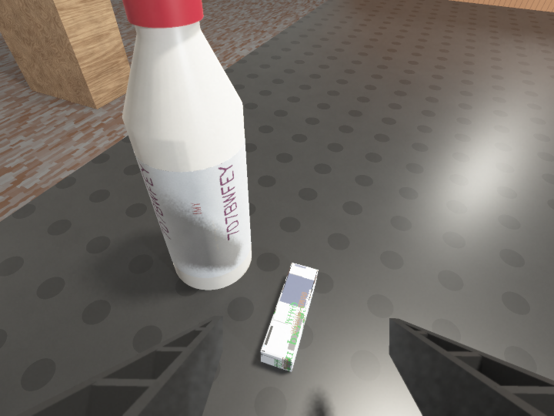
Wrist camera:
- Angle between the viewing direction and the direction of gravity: 45°
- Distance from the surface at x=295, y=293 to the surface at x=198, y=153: 110mm
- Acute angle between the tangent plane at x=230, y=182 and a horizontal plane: 90°
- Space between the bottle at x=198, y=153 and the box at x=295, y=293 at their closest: 31mm
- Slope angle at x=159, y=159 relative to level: 90°
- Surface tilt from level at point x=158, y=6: 90°
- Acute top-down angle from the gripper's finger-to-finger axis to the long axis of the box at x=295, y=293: 73°
